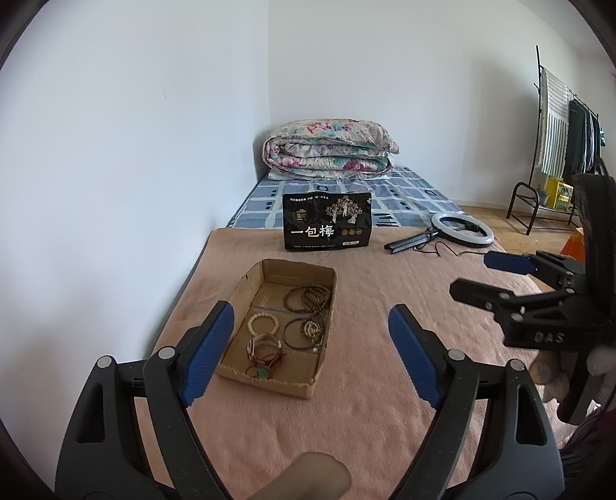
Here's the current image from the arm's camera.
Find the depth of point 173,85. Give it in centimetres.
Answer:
38.3 centimetres
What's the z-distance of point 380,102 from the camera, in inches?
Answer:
55.9 inches
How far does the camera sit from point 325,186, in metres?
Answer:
1.151 metres
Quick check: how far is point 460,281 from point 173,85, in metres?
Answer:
0.611 metres
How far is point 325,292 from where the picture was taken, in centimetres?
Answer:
47.3 centimetres
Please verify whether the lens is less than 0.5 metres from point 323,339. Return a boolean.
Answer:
true
